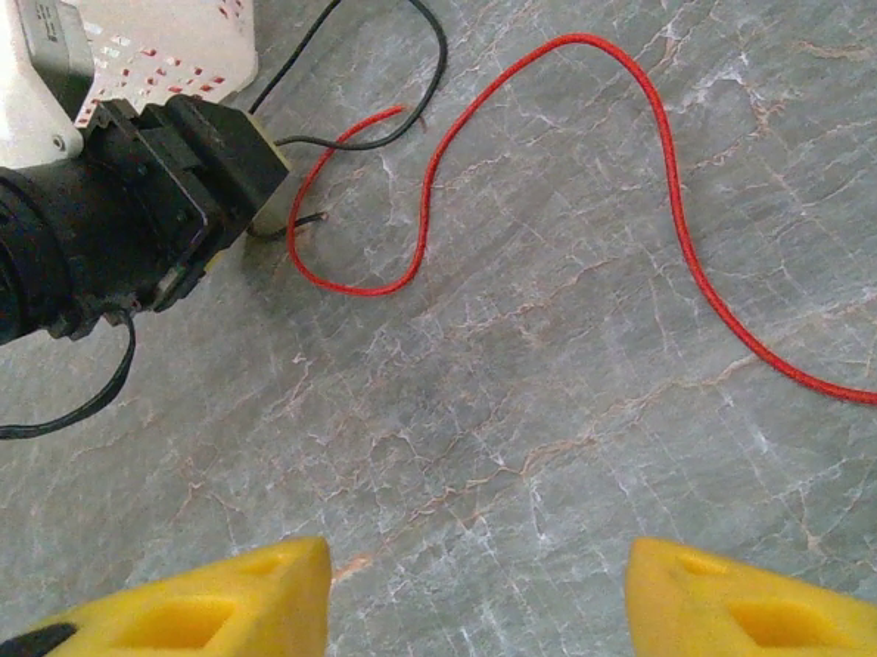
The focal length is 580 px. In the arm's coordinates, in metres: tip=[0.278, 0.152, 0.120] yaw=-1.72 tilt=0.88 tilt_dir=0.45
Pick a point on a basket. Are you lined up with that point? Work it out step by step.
Basket: at (158, 50)
Where the gripper would land if lowered vertically: (671, 528)
Error right in the image ≈ -0.231 m
Error up in the image ≈ 0.239 m
Image right, in the arm's axes = (cos(yaw), sin(yaw)) = (cos(-1.72), sin(-1.72)) = (-0.149, -0.989)
Image up, in the arm's axes = (-sin(yaw), cos(yaw)) = (0.989, -0.149)
Move = error right * image right + error up * image up = -0.231 * (-0.149, -0.989) + 0.239 * (0.989, -0.149) = (0.271, 0.193) m
Goal = tip + move = (0.278, 0.152) + (0.271, 0.193) = (0.549, 0.345) m
Distance to move = sqrt(0.271^2 + 0.193^2) = 0.333 m
Lined up (within 0.02 m)? 0.333 >= 0.02, so no
